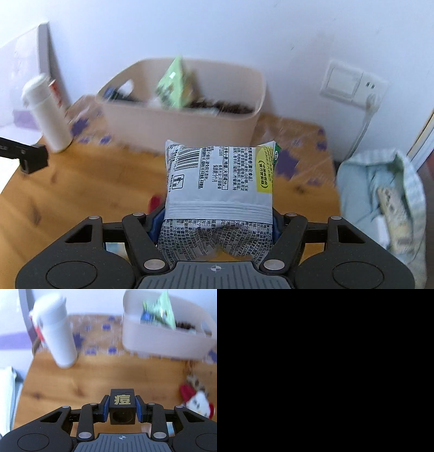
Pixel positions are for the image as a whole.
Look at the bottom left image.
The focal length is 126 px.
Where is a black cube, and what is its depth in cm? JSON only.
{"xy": [122, 406], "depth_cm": 11.9}
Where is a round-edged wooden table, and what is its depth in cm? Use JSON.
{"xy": [92, 379], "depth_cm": 32.3}
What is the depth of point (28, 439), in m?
0.05
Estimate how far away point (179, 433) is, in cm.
6.0
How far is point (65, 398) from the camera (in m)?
0.29
